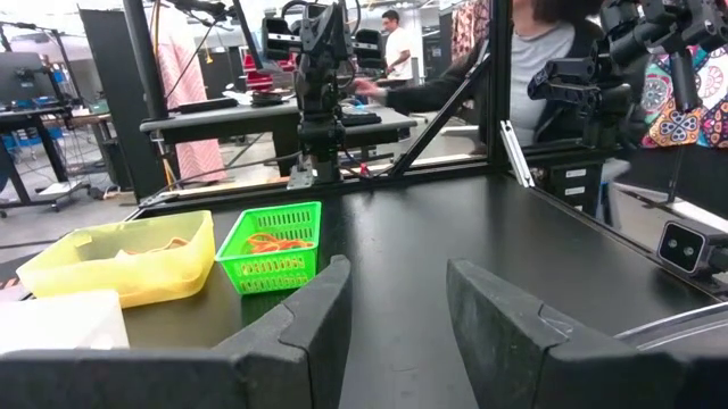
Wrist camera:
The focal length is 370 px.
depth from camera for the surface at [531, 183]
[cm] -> 67.5 cm
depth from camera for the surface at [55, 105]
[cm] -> 377.3 cm
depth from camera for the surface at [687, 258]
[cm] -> 37.1 cm
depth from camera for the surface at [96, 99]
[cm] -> 424.9 cm
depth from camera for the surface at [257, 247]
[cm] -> 49.7 cm
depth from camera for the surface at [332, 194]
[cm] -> 73.3 cm
